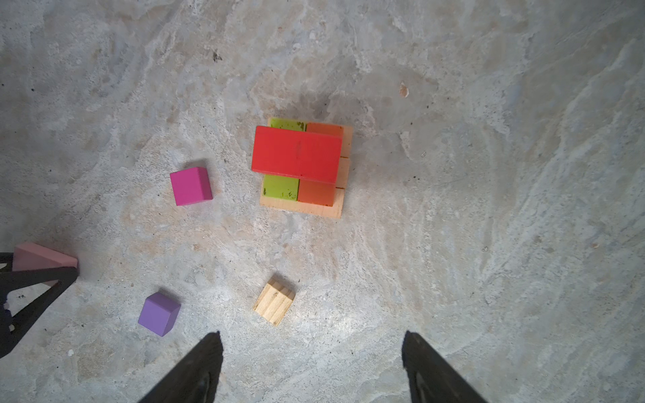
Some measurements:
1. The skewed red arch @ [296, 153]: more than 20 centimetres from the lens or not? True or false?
False.
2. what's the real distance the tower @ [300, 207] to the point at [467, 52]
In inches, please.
7.3 inches.
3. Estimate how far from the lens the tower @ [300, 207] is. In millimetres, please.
201 millimetres.
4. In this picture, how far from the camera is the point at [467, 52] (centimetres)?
18.9 centimetres.
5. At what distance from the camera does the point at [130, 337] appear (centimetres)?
25.3 centimetres.
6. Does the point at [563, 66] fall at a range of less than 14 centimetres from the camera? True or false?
False.
